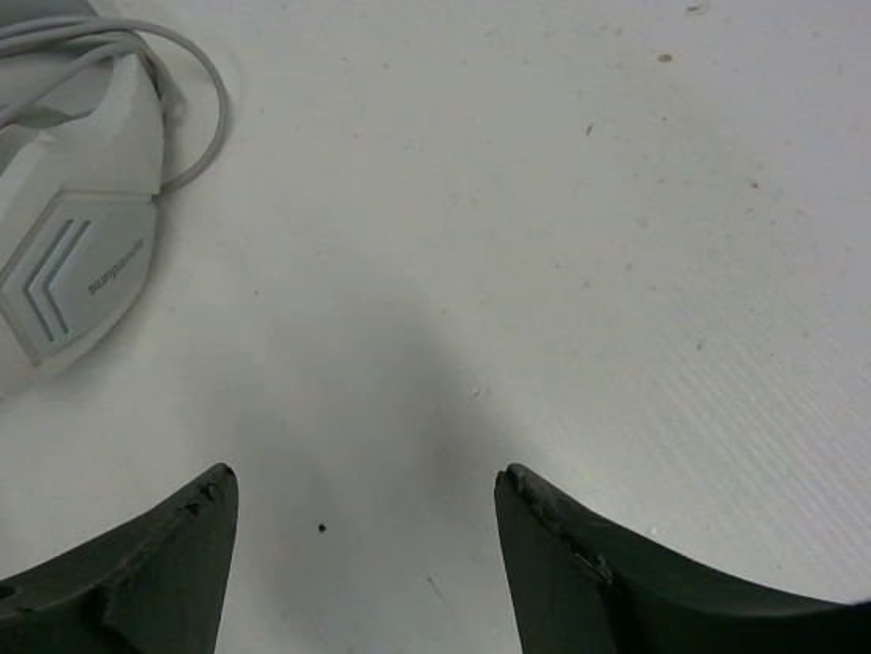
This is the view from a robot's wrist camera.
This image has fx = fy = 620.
If you want to line up with the headphones, is it a left or a right move?
=> That's left.
Approach-axis distance from fingertips to the headphones, please. Roughly is fine.
=> Approximately 4 inches.
